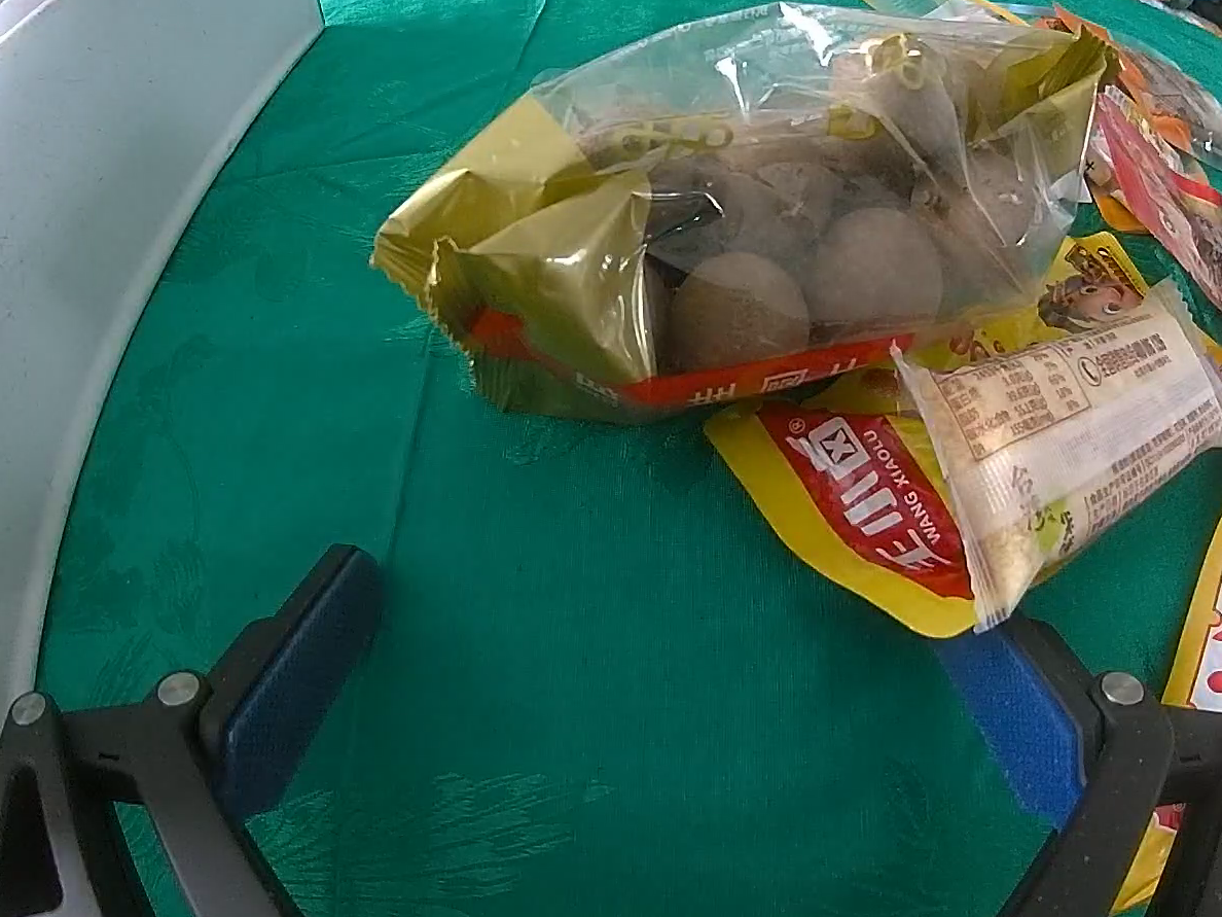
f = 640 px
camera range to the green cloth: 0.10m
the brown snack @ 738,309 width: 0.02m
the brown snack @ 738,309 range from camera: 0.09m
